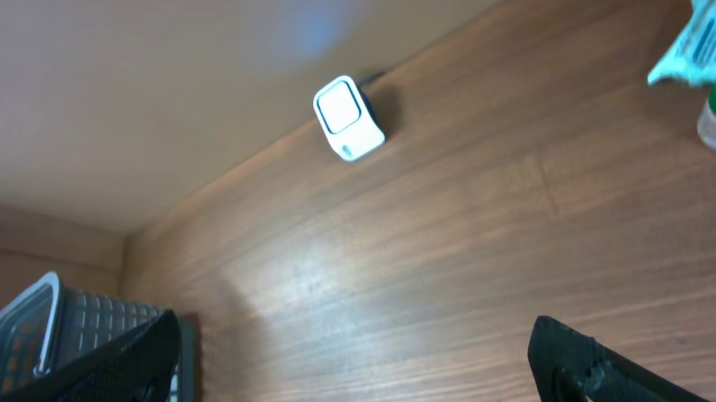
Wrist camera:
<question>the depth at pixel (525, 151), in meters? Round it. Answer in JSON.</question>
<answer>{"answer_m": 0.52}</answer>
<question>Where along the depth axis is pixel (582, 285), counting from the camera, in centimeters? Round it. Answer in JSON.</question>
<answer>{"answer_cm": 43}</answer>
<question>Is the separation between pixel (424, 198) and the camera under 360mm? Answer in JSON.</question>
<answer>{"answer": false}</answer>
